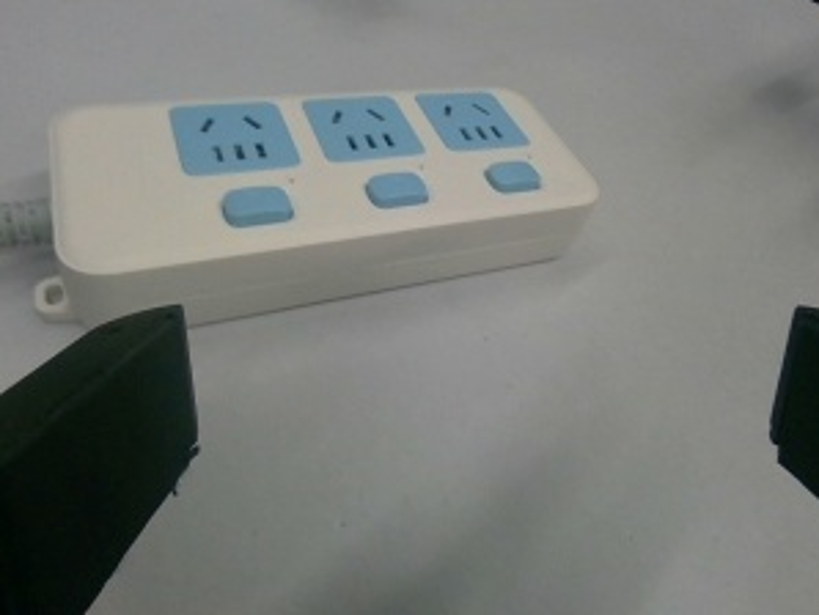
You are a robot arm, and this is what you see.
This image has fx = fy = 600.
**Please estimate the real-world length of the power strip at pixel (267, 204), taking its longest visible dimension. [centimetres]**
16.2

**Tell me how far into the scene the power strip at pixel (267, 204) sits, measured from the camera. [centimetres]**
16.5

